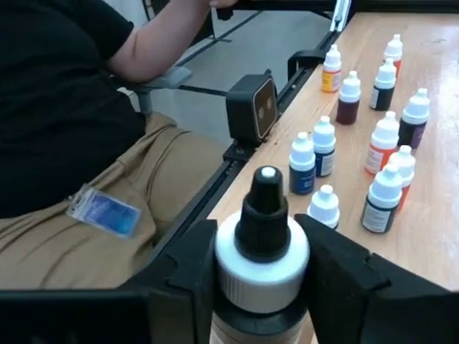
How wide does the hand have to open to take the blue-capped bottle seen at (302,158)? (Unit: centimetres) Digits only. 1.7
